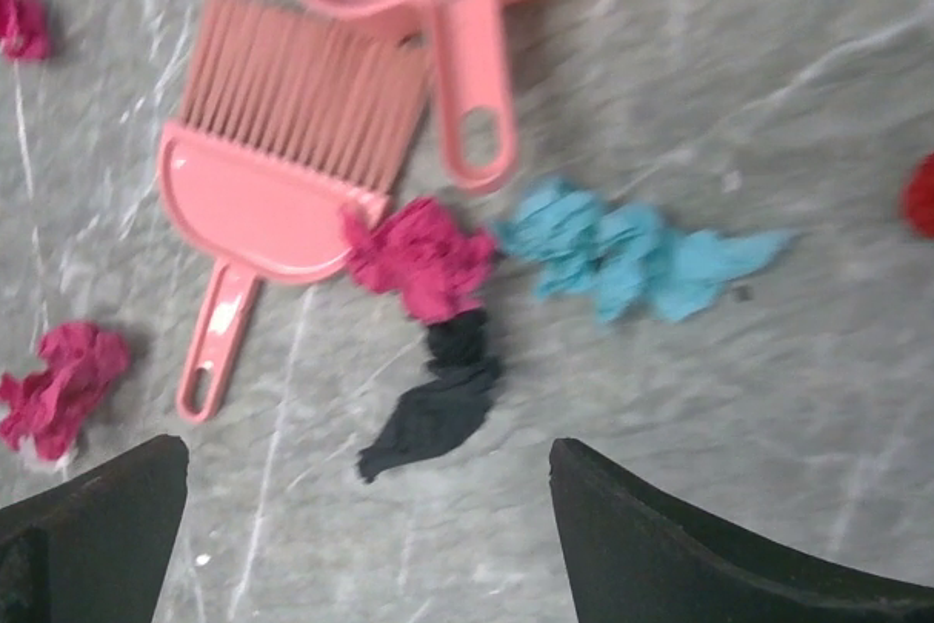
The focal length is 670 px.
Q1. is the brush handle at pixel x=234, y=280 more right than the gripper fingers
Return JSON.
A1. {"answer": false}

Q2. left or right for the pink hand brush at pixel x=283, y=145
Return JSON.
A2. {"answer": "left"}

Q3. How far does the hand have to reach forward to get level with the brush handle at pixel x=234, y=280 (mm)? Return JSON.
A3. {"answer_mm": 151}

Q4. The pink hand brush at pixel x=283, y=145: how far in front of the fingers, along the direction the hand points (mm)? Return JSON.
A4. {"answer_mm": 186}

